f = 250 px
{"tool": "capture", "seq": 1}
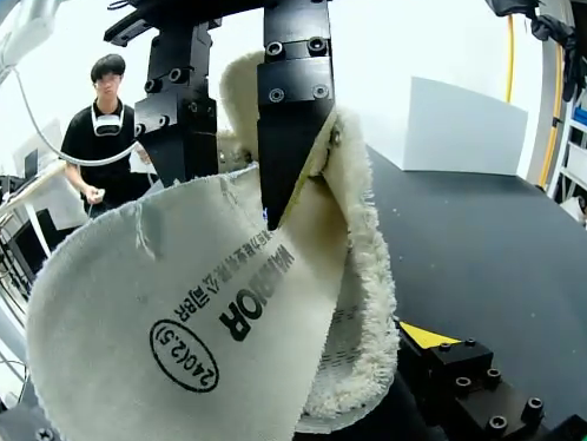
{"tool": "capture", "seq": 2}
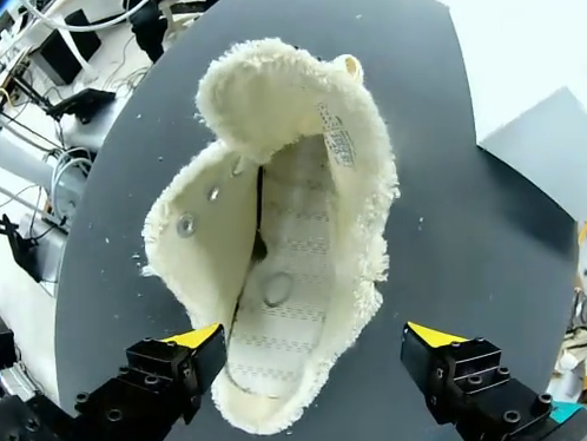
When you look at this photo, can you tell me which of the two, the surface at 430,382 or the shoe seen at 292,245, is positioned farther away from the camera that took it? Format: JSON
{"estimate": "shoe seen at 292,245"}
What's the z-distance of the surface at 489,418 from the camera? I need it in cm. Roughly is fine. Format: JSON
{"estimate_cm": 3}
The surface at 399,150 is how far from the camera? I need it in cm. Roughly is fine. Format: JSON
{"estimate_cm": 21}
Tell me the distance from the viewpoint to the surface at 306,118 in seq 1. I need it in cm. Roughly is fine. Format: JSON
{"estimate_cm": 7}
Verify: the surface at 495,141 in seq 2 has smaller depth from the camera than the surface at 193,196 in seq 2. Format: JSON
{"estimate": false}
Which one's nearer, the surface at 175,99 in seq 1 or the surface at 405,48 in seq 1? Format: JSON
{"estimate": "surface at 175,99 in seq 1"}
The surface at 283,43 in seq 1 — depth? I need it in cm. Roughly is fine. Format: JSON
{"estimate_cm": 7}
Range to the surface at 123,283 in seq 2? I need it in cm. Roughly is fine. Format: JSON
{"estimate_cm": 17}
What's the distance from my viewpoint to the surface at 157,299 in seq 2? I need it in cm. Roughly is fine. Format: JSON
{"estimate_cm": 17}
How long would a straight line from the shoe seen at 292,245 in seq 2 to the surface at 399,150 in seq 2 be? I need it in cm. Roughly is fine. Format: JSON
{"estimate_cm": 13}
